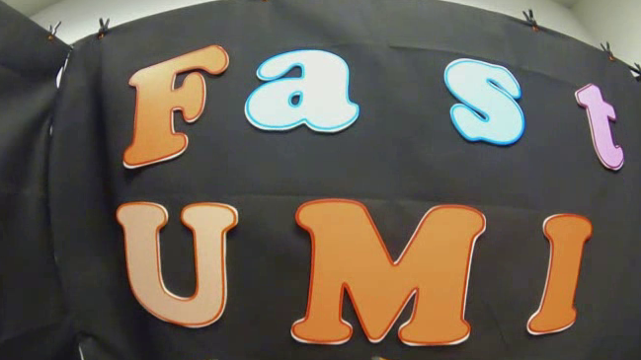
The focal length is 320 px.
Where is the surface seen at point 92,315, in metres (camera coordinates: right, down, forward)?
(-0.615, 0.384, 0.609)

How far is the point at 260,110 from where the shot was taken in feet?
2.124

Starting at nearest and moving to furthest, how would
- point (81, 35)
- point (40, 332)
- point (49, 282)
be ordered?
point (40, 332), point (49, 282), point (81, 35)

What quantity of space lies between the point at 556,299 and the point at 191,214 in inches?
32.40

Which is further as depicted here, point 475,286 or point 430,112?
point 430,112

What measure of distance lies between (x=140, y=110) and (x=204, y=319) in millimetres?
595

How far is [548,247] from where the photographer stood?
0.532 metres

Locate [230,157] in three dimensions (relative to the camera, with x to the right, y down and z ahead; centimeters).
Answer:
(-18.3, -5.7, 63.4)

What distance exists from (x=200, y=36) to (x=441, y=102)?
2.051 feet

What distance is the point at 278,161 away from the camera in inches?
24.33

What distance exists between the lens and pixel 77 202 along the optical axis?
2.177 feet

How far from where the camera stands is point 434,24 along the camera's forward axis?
26.47 inches

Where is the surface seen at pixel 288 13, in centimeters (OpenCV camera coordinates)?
(-6.7, -50.1, 71.7)

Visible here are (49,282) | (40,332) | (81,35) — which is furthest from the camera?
(81,35)

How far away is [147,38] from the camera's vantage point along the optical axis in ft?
2.487

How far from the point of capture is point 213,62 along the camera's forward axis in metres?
0.694

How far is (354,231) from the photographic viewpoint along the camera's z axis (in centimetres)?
56.2

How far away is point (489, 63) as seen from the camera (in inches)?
25.12

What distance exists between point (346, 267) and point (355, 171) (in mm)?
205

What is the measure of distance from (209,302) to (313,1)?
2.865ft

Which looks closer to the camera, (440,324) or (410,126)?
(440,324)

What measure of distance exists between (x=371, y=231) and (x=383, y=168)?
0.137 meters
